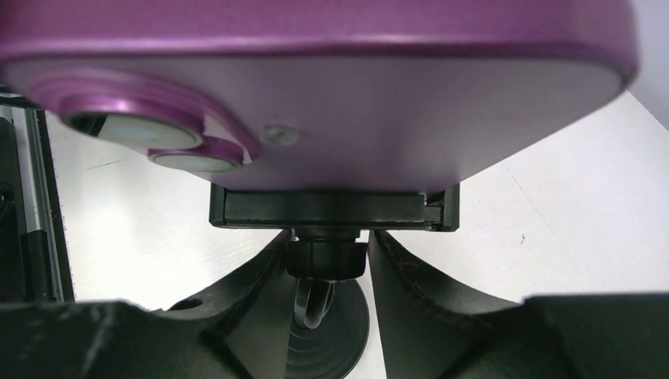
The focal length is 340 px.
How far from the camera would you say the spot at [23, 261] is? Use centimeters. Approximately 29 centimeters.
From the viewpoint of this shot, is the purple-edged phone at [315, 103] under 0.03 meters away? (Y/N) N.
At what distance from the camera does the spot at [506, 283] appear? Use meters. Approximately 0.33 meters.
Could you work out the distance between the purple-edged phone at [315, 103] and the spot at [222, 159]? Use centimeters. Approximately 2 centimeters.
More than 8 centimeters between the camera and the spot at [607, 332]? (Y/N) N.
